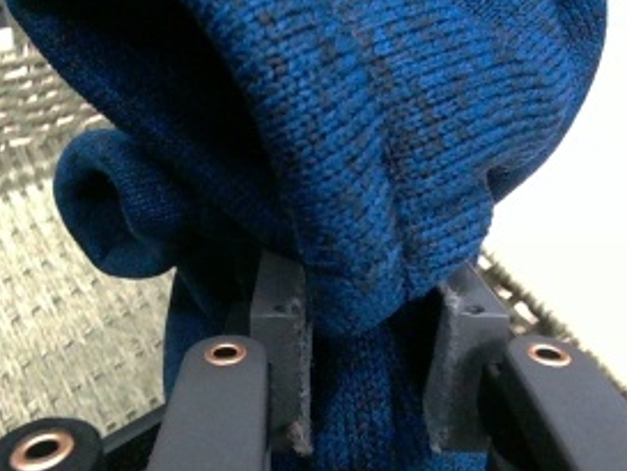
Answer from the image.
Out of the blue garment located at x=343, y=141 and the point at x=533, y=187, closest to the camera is the blue garment located at x=343, y=141.
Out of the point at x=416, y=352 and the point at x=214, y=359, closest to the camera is the point at x=214, y=359.
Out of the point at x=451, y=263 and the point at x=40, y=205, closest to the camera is the point at x=451, y=263.
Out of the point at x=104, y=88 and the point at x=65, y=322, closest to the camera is the point at x=104, y=88.
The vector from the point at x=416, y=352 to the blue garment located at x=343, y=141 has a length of 4.3 cm.
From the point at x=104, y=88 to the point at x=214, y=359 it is 5.4 cm.
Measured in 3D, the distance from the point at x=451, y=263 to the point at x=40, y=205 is 26.9 cm.
